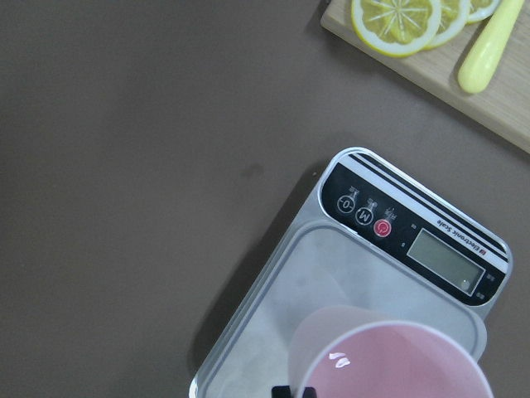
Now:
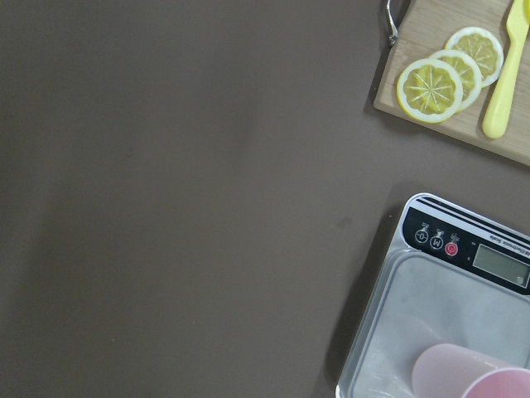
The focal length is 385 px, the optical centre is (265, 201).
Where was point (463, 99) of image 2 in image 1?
[439, 32]
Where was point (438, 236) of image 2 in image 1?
[368, 208]
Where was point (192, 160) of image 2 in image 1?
[61, 49]
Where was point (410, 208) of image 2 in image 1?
[338, 165]
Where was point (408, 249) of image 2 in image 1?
[324, 217]
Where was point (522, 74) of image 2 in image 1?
[526, 16]
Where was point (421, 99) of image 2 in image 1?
[383, 21]
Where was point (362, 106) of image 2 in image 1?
[305, 21]
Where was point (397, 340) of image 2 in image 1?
[280, 333]
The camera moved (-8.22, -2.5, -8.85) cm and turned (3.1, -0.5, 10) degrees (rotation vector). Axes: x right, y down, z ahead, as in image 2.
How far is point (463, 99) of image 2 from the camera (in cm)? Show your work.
Same point in image 1: (439, 32)
Lens distortion: small
Without the rotation = (439, 32) rotated by (-3.1, 0.5, -10) degrees = (409, 29)
Shift in y = 29 − 99 = -70 px
Pixels from centre = 29 − 201 = -172 px
Depth = (focal length × move down − pixels from centre × move ahead) / shift = (385 × (-2.5) − (-172) × (-8.85)) / (-70) = (-962.5 − 1522.2) / (-70) = -2484.7 / (-70) = 35.5 cm
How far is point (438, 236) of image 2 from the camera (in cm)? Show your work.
Same point in image 1: (368, 208)
Lens distortion: small
Without the rotation = (368, 208) rotated by (-3.1, 0.5, -10) degrees = (373, 210)
Shift in x = 373 − 438 = -65 px
Pixels from centre = 373 − 265 = 108 px
Depth = (focal length × move right − pixels from centre × move ahead) / shift = (385 × (-8.22) − 108 × (-8.85)) / (-65) = (-3164.7 − (-955.8)) / (-65) = -2208.9 / (-65) = 34.0 cm
